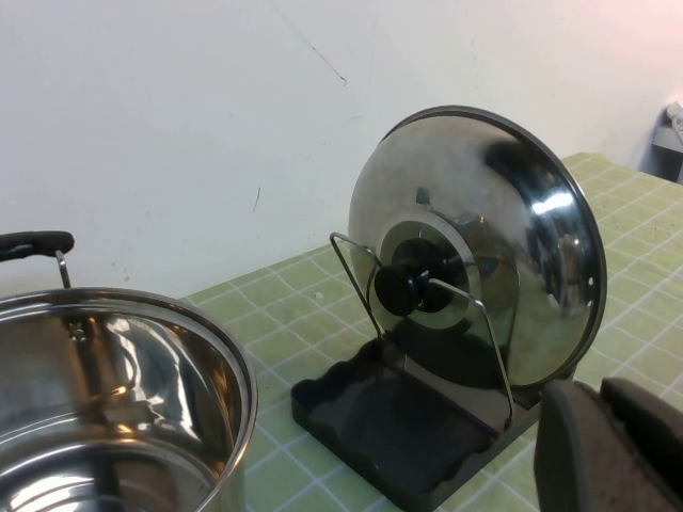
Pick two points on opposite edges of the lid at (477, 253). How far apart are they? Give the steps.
True size: about 20.0 cm
Edges: (413, 116), (539, 382)
Size in the image = sqrt((539 - 413)^2 + (382 - 116)^2) = 294 px
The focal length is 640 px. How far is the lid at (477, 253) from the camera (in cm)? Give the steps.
Depth = focal length * true size / size in the image = 640 * 20.0 / 294 = 43.5 cm
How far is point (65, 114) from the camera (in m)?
0.487
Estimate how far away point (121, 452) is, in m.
0.465
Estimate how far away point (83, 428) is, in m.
0.462
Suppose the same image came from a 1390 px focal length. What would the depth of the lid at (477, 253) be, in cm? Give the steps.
Depth = focal length * true size / size in the image = 1390 * 20.0 / 294 = 94.6 cm
